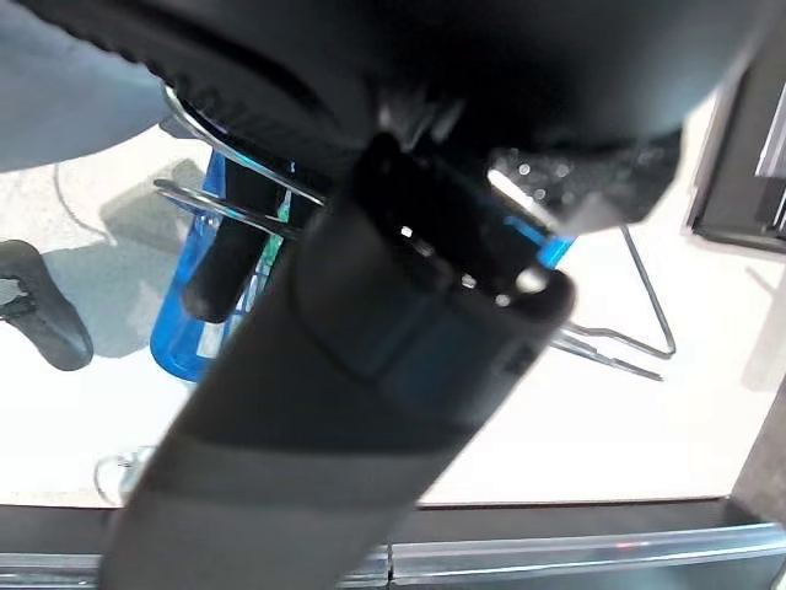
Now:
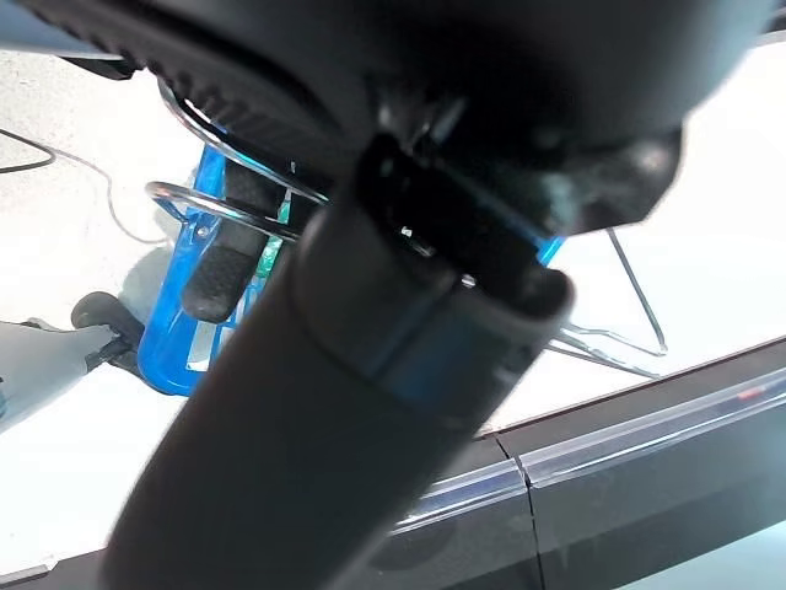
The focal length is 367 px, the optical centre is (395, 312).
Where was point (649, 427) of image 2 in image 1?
[521, 552]
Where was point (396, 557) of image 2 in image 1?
out of view
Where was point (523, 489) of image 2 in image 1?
[384, 581]
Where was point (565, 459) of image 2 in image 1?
[435, 561]
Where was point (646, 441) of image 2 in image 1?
[514, 566]
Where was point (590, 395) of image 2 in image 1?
[481, 500]
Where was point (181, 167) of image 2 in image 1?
[164, 157]
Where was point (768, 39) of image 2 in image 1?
[731, 247]
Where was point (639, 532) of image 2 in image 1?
out of view
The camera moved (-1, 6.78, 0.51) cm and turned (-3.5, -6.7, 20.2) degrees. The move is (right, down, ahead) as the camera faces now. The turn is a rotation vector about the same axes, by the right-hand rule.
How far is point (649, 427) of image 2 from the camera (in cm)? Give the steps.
Match in image 1: (521, 552)
Lens distortion: small
With the camera's turn undone = (521, 552) rotated by (3.5, 6.7, -20.2) degrees = (640, 469)
Shift in y = 469 - 427 = 42 px
Pixels from centre = 469 - 312 = 157 px
Depth = (focal length * move down - pixels from centre * move ahead) / shift = (367 * 6.78 - 157 * 0.51) / 42 = (2488.26 - 80.07) / 42 = 2408.19 / 42 = 57.3 cm
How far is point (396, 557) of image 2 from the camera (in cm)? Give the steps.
Match in image 1: out of view, so can't triangulate
Depth ~ 54.4 cm
